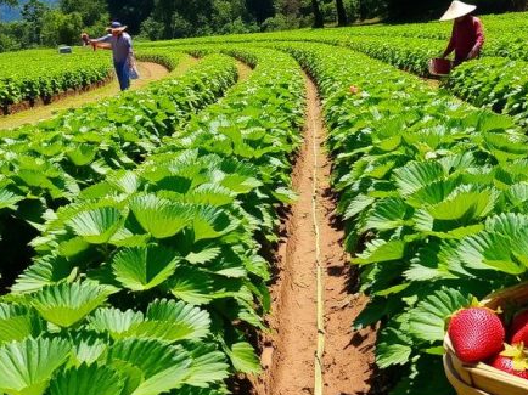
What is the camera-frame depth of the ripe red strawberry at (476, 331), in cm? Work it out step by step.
Edge pixels: (447, 334), (505, 334)
Actual size across the line of sight ≈ 4.6 cm
Size in pixels = 505 - 447 = 58 px
Focal length ≈ 850 px
Depth = focal length · actual size / size in pixels = 850 · 4.6 / 58 = 67.4 cm
